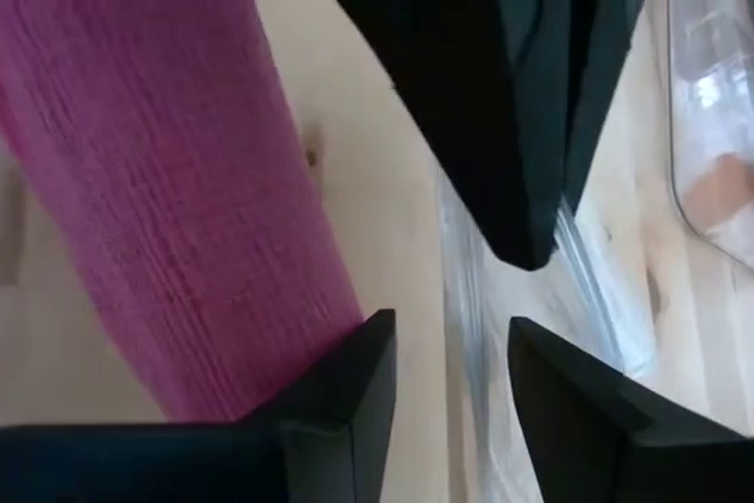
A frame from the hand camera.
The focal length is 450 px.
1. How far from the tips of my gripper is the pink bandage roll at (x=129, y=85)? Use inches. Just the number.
3.2
